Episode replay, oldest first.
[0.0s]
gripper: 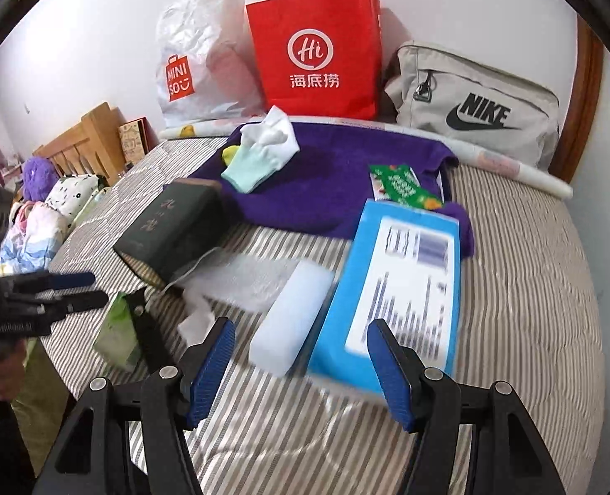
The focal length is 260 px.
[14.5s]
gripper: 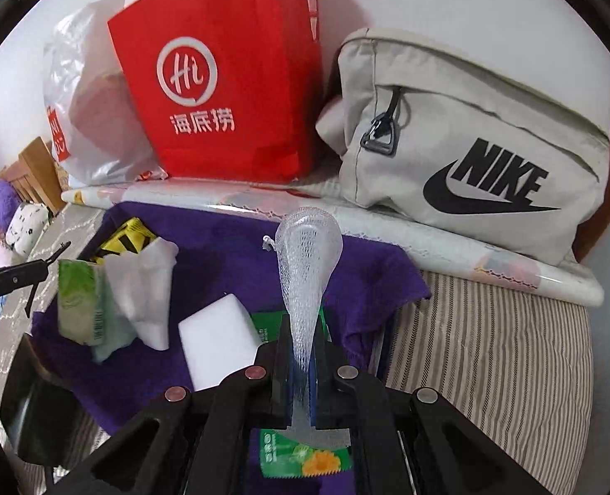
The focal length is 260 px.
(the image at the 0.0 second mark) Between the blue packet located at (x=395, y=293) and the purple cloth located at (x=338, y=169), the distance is 23.9 cm.
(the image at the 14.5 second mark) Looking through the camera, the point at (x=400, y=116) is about 18.5 cm away.
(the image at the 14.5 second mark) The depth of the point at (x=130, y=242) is 23.7 cm.
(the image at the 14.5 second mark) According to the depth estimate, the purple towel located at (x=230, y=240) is 23.1 cm from the camera.
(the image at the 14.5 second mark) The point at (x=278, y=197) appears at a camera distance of 24.0 cm.
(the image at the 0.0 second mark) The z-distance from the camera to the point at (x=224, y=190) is 26.9 cm.
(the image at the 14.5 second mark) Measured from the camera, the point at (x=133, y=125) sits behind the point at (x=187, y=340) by 13.5 cm.
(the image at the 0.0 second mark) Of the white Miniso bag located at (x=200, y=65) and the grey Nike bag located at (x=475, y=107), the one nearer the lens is the grey Nike bag.
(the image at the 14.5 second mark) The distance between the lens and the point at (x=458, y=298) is 20.0 cm.
